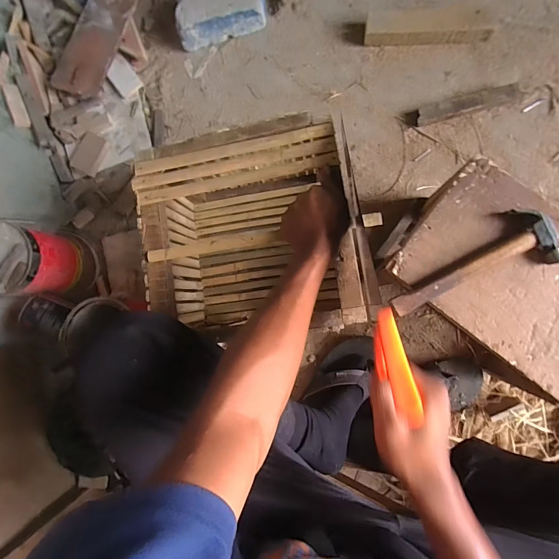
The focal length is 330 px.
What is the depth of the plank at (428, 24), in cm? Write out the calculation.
Edges: (365, 28), (492, 24)
Actual span ≈ 28.3 cm
Apparent span = √((492 − 365)² + (28 − 24)²) = 127 px
Depth = focal length × actual span ÷ apparent span = 330 × 28.3 ÷ 127 = 73.5 cm
